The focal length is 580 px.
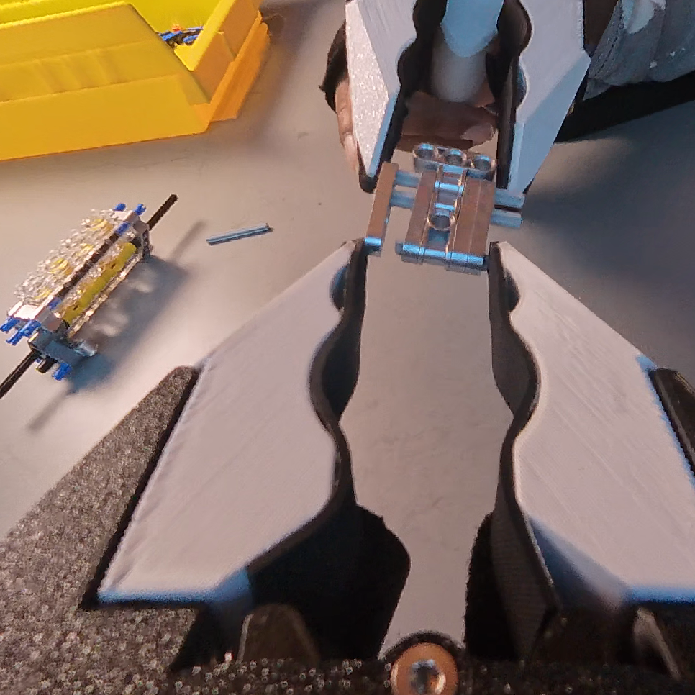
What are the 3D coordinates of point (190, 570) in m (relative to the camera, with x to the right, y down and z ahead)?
(-0.016, 0.024, 0.070)

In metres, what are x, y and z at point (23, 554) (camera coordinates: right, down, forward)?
(-0.035, 0.023, 0.074)

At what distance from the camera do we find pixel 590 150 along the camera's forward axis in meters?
0.328

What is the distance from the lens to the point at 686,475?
72 mm

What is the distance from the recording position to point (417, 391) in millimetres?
266

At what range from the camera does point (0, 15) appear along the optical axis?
607mm

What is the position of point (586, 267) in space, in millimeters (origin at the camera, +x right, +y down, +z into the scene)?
(125, -42, 277)

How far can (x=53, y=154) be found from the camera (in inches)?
19.66

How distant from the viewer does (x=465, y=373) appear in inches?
10.39

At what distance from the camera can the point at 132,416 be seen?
9.2 centimetres

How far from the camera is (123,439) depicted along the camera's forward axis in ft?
0.291

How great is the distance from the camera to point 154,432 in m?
0.089
